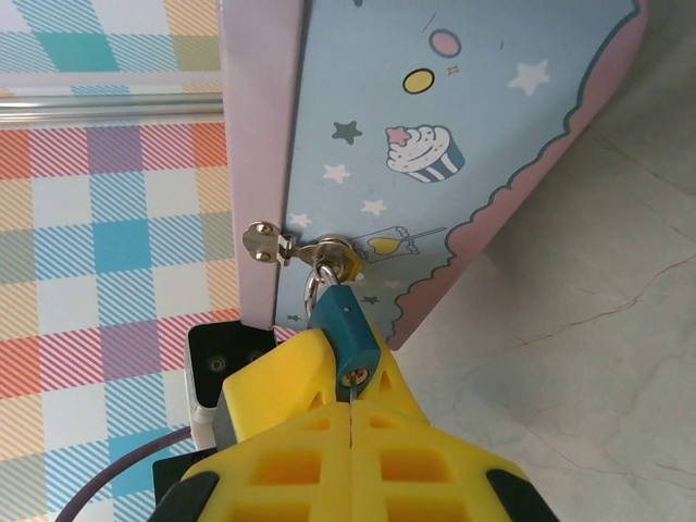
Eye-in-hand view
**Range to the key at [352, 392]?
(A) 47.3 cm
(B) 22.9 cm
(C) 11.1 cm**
(C) 11.1 cm

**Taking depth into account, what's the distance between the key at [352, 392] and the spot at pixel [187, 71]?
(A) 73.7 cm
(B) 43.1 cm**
(A) 73.7 cm

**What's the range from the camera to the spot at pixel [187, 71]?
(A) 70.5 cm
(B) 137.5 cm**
(A) 70.5 cm

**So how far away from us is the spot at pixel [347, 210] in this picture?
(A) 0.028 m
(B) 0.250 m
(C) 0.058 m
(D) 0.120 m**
(D) 0.120 m

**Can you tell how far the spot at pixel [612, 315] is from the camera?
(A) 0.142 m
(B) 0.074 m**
(A) 0.142 m

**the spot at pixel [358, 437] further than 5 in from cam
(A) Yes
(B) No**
(B) No

